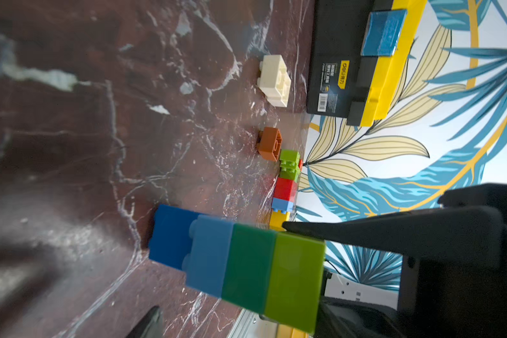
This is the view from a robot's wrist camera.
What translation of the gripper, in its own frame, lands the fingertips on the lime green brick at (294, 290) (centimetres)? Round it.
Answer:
Right 2 centimetres, up 2 centimetres, back 0 centimetres.
